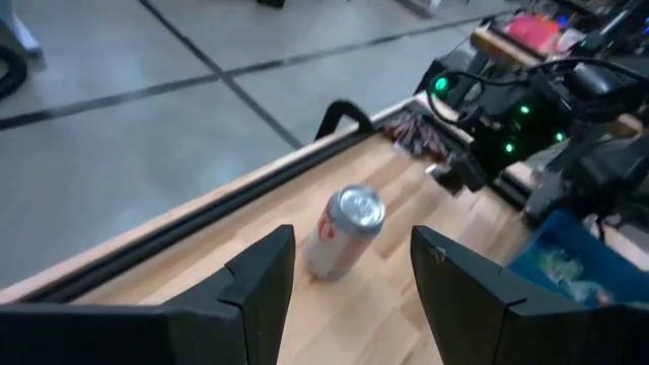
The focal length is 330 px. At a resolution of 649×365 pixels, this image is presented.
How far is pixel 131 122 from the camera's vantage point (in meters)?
1.614

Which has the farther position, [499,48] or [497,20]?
[497,20]

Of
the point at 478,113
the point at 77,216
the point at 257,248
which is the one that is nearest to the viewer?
the point at 257,248

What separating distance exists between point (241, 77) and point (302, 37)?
0.978 meters

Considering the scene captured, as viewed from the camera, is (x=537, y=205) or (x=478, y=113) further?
(x=537, y=205)

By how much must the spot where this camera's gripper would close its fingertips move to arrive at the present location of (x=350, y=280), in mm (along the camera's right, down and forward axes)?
(21, 105, 321)

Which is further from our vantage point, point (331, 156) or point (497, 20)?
point (497, 20)

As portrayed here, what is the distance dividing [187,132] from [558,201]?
1.614 meters

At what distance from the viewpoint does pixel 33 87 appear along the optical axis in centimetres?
155.7

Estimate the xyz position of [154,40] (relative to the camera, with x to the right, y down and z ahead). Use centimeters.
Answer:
(-113.1, -95.6, 214.2)

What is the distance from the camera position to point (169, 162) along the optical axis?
152.9 cm

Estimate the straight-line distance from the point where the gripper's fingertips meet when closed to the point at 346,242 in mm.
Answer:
246

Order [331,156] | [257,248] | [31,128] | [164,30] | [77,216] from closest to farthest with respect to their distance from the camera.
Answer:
[257,248], [331,156], [77,216], [31,128], [164,30]

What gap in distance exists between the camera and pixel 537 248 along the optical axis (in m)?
0.559

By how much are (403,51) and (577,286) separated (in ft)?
10.726

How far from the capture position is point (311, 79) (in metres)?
2.441

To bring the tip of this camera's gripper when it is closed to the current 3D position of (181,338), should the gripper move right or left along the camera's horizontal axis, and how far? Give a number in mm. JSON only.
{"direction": "left", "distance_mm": 26}

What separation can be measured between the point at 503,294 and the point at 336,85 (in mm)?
2555

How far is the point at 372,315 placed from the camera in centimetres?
40.8

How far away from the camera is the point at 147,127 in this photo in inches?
64.10

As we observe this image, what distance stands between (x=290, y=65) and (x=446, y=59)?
111.8cm

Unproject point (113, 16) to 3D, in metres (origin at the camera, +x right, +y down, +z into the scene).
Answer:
(-1.419, -1.121, 2.159)

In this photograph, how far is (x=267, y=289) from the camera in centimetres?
7.0

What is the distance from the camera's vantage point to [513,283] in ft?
0.224

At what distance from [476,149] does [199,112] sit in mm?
1655

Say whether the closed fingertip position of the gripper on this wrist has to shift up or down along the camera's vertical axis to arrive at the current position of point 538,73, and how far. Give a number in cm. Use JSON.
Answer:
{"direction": "up", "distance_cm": 15.7}

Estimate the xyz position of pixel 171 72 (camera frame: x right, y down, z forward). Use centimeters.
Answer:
(-93.7, -68.4, 197.8)
